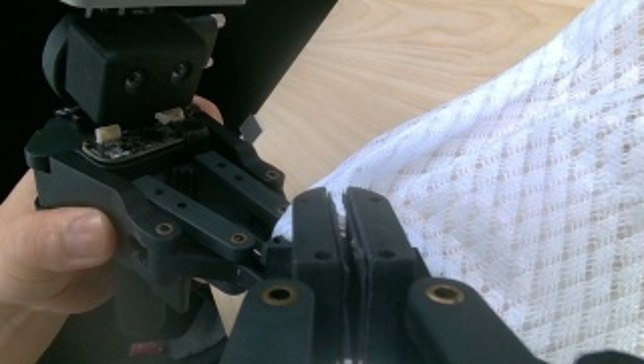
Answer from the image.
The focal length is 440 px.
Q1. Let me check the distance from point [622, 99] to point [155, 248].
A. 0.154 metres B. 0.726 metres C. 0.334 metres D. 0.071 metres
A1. A.

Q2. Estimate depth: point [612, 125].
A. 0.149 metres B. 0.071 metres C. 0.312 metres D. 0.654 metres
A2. A.

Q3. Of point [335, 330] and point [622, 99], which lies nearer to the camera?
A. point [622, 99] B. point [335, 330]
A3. B.

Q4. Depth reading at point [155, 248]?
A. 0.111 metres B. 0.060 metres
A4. A.

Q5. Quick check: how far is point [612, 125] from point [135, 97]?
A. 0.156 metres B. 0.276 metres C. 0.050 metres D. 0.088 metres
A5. A.

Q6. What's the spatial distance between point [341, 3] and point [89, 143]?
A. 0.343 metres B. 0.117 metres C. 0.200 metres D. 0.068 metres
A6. A.

